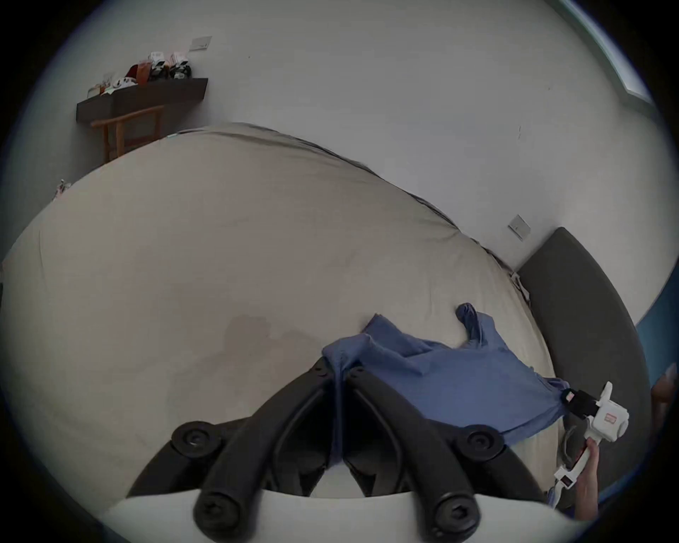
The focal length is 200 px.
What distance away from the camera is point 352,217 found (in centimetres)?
50.3

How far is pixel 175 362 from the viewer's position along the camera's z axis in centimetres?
15.3

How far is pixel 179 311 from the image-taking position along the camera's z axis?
19.0 centimetres

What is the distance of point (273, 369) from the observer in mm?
202

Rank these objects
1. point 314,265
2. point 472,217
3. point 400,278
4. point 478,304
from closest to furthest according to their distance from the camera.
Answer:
point 314,265 → point 400,278 → point 478,304 → point 472,217

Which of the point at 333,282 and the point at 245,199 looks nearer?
the point at 333,282

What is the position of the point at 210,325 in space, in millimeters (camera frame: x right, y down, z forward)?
(-152, 62, 200)

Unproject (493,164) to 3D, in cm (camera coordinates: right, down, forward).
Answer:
(75.9, -53.6, 71.1)

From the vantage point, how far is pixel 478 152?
2.296 ft

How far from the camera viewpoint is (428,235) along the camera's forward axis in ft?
2.159

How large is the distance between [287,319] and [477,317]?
1.360 feet

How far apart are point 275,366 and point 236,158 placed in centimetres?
58.4

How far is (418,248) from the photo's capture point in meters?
0.550

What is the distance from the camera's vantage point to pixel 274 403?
0.067 m

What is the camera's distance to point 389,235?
0.523 meters

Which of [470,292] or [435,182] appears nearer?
[470,292]

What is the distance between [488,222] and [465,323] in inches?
33.57

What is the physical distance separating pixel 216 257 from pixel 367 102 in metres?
0.900

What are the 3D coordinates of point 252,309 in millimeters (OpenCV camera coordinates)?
(-111, 47, 239)

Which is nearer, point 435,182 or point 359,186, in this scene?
point 359,186

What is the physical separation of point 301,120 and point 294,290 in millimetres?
919

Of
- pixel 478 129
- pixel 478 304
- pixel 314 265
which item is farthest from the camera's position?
pixel 478 129

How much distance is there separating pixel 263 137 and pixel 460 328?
97.5cm
